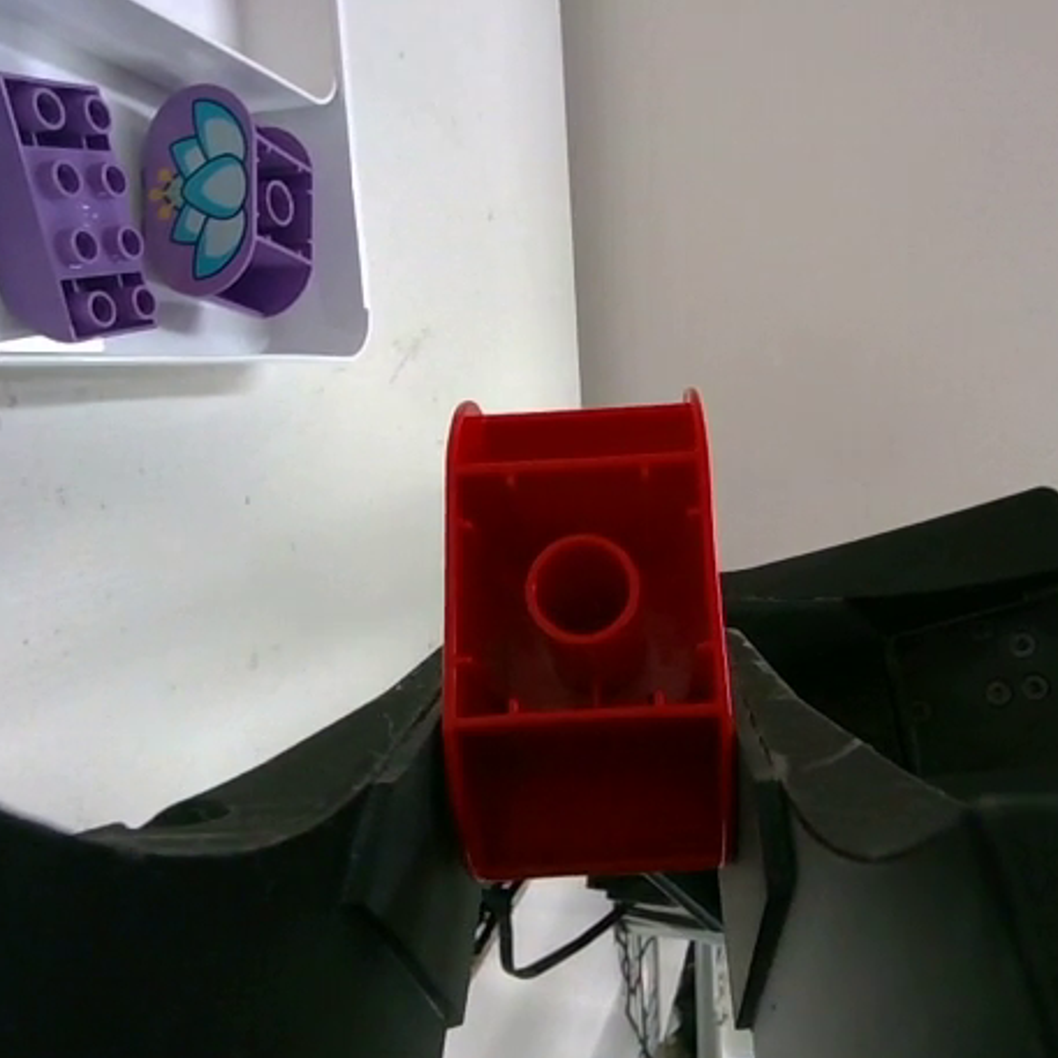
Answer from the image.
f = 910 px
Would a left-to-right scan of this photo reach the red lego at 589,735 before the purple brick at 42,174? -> no
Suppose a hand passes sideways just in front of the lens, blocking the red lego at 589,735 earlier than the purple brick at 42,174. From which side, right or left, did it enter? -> right
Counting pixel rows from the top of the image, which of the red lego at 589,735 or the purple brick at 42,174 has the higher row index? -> the red lego
